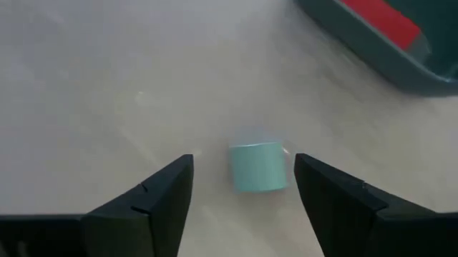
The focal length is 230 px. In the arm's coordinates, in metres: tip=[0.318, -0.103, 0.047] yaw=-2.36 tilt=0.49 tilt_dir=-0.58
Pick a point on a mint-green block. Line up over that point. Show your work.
Mint-green block: at (258, 158)
Where the gripper would land: (250, 162)
Gap right in the image ~ 0.005 m
Gap up in the image ~ 0.004 m
Image right, in the arm's axes = (cos(yaw), sin(yaw)) = (cos(-2.36), sin(-2.36)) = (-0.710, -0.704)
Image up, in the arm's axes = (-sin(yaw), cos(yaw)) = (0.704, -0.710)
Move = gap right * image right + gap up * image up = 0.005 * (-0.710, -0.704) + 0.004 * (0.704, -0.710) = (-0.001, -0.006) m
Target = tip + move = (0.318, -0.103) + (-0.001, -0.006) = (0.317, -0.109) m
Length of the move = sqrt((-0.001)**2 + (-0.006)**2) = 0.006 m
Lined up to begin with (within 0.02 m)? 0.006 < 0.02, so yes
